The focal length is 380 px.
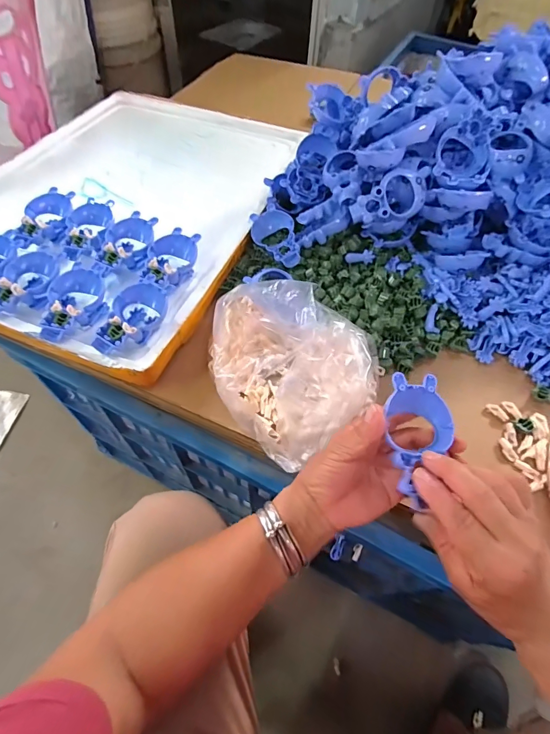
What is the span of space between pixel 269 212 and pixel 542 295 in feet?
1.205

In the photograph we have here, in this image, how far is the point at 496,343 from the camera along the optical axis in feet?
1.548

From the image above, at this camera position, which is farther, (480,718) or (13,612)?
(13,612)

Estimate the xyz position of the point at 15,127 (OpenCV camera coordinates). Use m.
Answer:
(-0.497, -0.459, 0.730)

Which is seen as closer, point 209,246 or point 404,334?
point 404,334

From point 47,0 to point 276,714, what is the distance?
163.6 centimetres

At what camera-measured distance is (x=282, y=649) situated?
676mm

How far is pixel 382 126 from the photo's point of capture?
0.487m

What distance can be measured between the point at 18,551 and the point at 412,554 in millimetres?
743

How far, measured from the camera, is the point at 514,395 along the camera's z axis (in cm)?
44.7

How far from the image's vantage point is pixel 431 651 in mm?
671

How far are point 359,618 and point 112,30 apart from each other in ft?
5.412

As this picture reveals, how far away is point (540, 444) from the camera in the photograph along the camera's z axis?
0.403 meters

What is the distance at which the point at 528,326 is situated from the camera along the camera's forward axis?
46.4cm

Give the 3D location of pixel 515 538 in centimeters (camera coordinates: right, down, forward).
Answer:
(15.6, 11.1, 24.7)

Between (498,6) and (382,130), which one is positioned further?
(498,6)

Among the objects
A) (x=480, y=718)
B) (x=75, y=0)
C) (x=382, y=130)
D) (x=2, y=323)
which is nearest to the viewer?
(x=2, y=323)

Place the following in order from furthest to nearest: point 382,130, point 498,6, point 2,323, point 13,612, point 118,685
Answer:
point 498,6
point 13,612
point 382,130
point 2,323
point 118,685

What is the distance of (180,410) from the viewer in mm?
438

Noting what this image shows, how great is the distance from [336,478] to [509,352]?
306mm

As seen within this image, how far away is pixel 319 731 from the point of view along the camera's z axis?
23.70 inches

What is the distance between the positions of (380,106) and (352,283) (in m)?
0.237

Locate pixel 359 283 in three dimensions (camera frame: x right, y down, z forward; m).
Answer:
(0.113, -0.112, 0.508)
